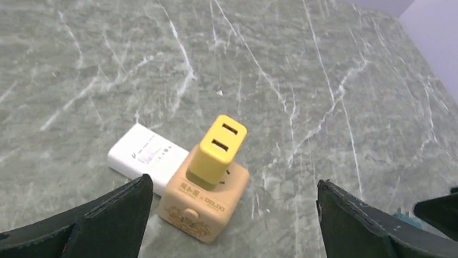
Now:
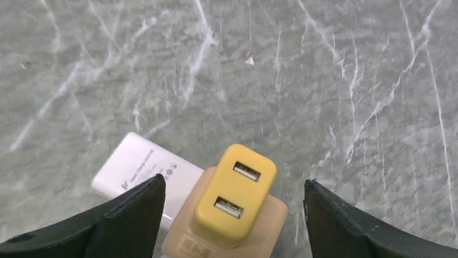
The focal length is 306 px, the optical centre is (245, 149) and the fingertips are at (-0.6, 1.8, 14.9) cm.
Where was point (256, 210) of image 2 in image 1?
[236, 149]
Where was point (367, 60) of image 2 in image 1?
[301, 102]
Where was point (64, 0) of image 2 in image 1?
[87, 35]
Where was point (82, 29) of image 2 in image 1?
[99, 56]
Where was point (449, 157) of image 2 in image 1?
[360, 172]
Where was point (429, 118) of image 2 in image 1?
[345, 145]
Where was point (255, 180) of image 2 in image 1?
[235, 134]
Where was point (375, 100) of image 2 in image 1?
[308, 129]
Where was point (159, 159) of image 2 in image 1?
[158, 141]
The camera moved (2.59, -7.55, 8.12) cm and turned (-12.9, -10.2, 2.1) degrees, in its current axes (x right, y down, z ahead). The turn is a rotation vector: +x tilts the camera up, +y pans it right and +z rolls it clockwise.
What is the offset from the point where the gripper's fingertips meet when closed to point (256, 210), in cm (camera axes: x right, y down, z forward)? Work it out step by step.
In image 1: (236, 149)
Lens distortion: small
With the camera's turn undone = (236, 149) rotated by (12.9, 10.2, -2.1) degrees = (290, 78)
Disparity in y = 78 - 210 = -132 px
Pixels from centre = 78 - 149 = -71 px
Depth = (focal length * move down - pixels from centre * move ahead) / disparity = (306 * (-7.55) - (-71) * 8.12) / (-132) = (-2310.3 - (-576.52)) / (-132) = -1733.78 / (-132) = 13.1 cm
Right of the camera = (x - centre x) * depth / focal length = (256 - 245) * 13.1 / 306 = 0.5 cm
Down from the camera = (y - centre y) * depth / focal length = (210 - 149) * 13.1 / 306 = 2.6 cm
Offset = (right, down, depth) - fingertips = (0.5, 2.6, 13.1) - (-0.6, 1.8, 14.9) = (1.1, 0.8, -1.8) cm
Between the fingers? yes
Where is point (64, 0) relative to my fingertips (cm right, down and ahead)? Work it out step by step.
In image 1: (87, 35)
Lens distortion: small
With the camera's turn undone = (87, 35) rotated by (12.9, 10.2, -2.1) degrees = (132, -34)
Disparity in x = 132 - 64 = 68 px
Pixels from centre = 132 - 245 = -113 px
Depth = (focal length * move right - pixels from centre * move ahead) / disparity = (306 * 2.59 - (-113) * 8.12) / 68 = (792.54 - (-917.56)) / 68 = 1710.1 / 68 = 25.1 cm
Right of the camera ~ -15.1 cm
Down from the camera ~ -12.4 cm
Offset = (right, down, depth) - fingertips = (-15.1, -12.4, 25.1) - (-0.6, 1.8, 14.9) = (-14.5, -14.2, 10.2) cm
Between the fingers? no
